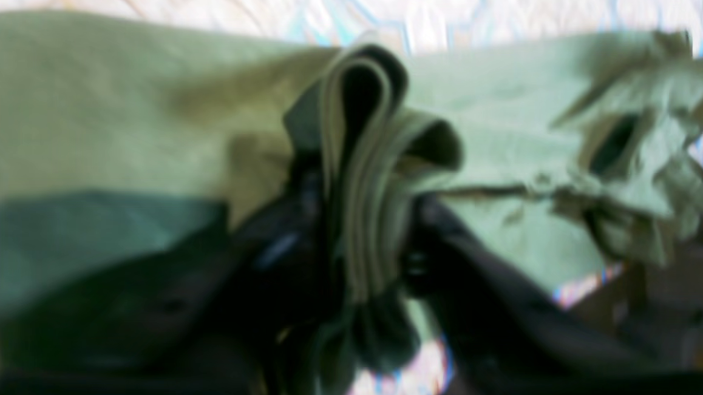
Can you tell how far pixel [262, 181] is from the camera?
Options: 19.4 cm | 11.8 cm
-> 11.8 cm
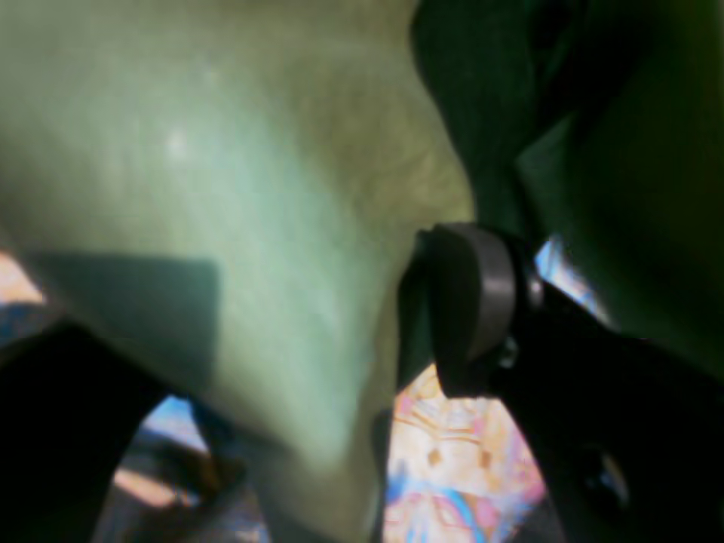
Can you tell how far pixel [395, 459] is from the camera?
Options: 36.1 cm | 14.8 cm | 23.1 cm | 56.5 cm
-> 14.8 cm
